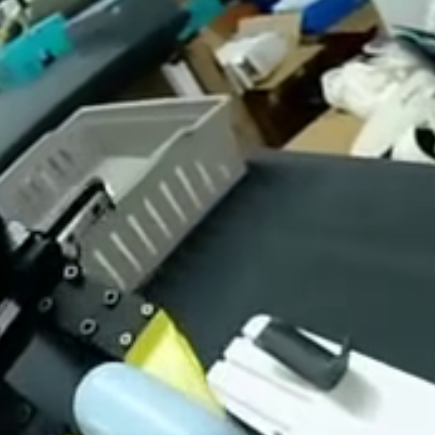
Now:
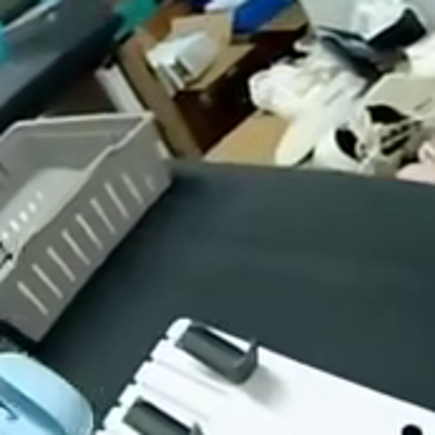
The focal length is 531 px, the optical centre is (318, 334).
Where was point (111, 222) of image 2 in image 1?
[182, 209]
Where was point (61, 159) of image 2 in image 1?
[127, 148]
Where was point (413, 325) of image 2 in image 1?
out of view
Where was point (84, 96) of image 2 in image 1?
[150, 91]
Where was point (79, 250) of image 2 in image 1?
[146, 238]
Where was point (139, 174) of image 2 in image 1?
[212, 161]
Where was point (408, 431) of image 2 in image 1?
out of view
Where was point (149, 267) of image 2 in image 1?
[223, 259]
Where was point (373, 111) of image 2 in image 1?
out of view
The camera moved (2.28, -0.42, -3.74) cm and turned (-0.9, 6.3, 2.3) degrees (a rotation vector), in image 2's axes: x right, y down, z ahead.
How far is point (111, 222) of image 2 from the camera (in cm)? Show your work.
Match in image 1: (182, 209)
Lens distortion: too large to triangulate
Depth by eye ≈ 47.1 cm
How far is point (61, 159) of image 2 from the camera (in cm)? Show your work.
Match in image 1: (127, 148)
Lens distortion: too large to triangulate
Depth by eye ≈ 61.7 cm
